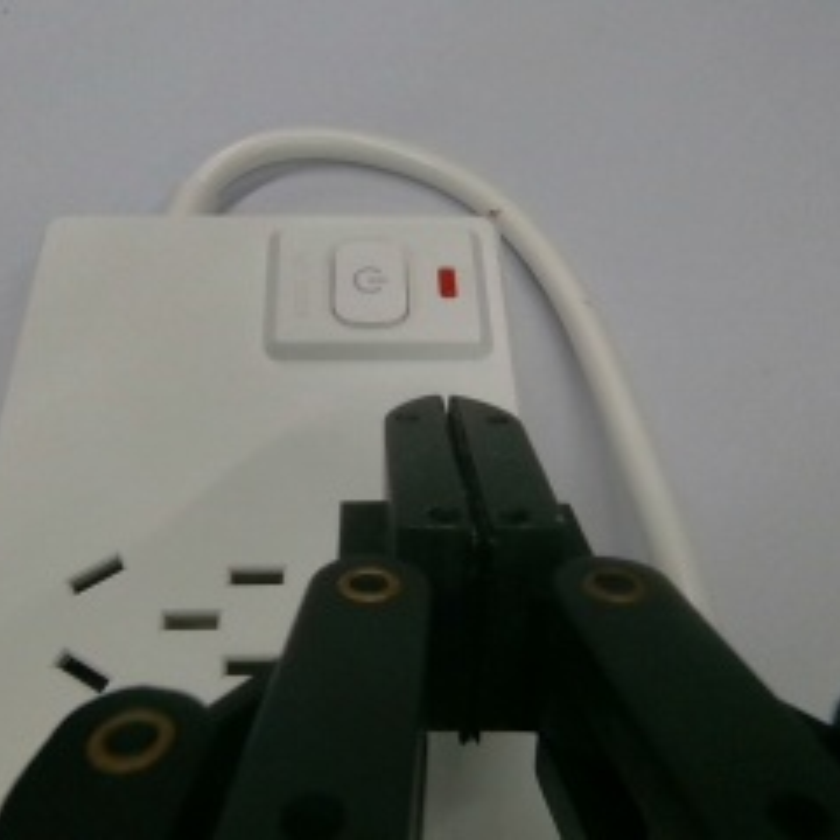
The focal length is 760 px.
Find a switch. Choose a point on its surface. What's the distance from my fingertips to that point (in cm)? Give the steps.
Where the fingertips would meet: pixel (432, 470), depth ≈ 11.4 cm
Switch: pixel (369, 271), depth ≈ 13.4 cm
Ahead = object depth − fingertip depth = 13.4 − 11.4 = 2.0 cm
Right of the fingertips ≈ -0.9 cm
Down from the fingertips ≈ -3.4 cm
Total distance = √(ahead² + right² + down²) = √(2.0² + (-0.9)² + (-3.4)²) = 4.0 cm
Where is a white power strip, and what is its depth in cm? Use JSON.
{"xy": [229, 337], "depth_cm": 12.9}
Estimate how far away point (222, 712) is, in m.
0.064
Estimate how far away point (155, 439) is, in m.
0.120
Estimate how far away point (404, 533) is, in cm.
7.8
